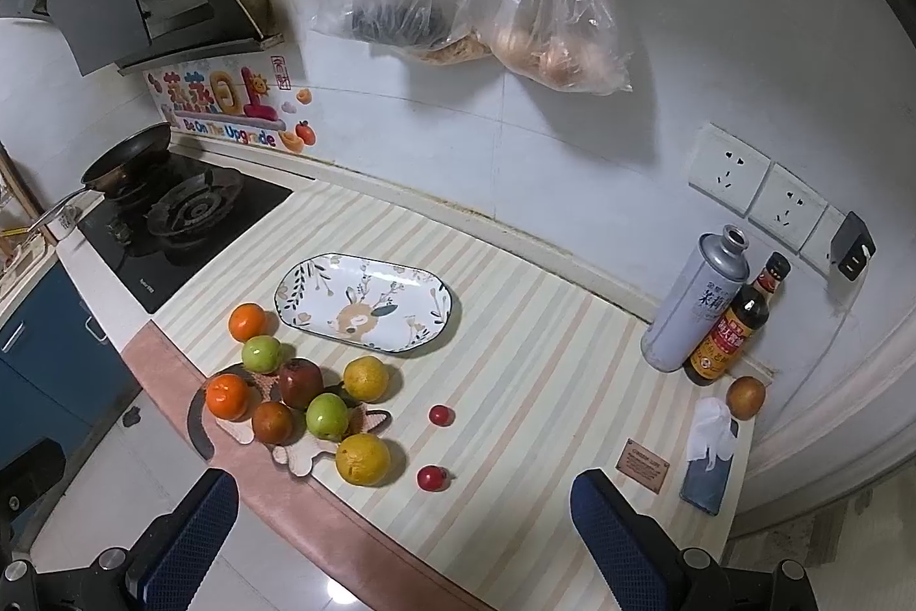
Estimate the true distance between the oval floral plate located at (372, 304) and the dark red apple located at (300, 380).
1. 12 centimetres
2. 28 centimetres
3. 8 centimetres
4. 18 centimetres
4. 18 centimetres
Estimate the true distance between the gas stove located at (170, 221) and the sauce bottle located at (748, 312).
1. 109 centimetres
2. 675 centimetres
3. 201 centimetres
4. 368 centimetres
1. 109 centimetres
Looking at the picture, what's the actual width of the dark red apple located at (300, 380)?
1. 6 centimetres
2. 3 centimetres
1. 6 centimetres
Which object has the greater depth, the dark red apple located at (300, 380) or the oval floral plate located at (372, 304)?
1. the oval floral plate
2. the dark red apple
1. the oval floral plate
